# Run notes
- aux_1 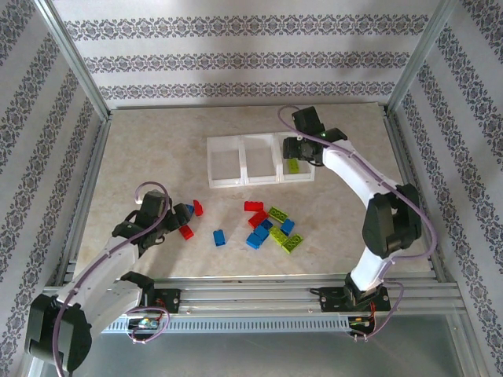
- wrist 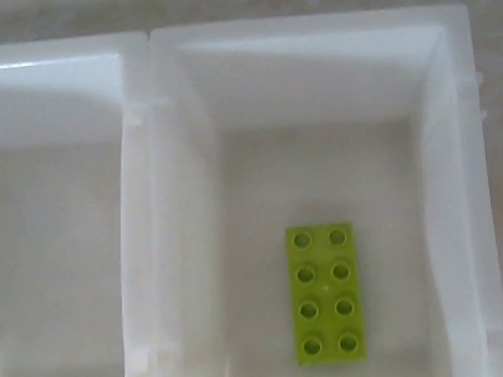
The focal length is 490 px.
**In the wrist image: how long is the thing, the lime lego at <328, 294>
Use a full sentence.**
The actual length of the lime lego at <328, 294> is close to 0.064m.

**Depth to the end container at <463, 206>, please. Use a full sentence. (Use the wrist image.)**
The range from the camera to the end container at <463, 206> is 0.172m.

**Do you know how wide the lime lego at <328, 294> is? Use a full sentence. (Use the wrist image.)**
In reality, the lime lego at <328, 294> is 0.030m wide.

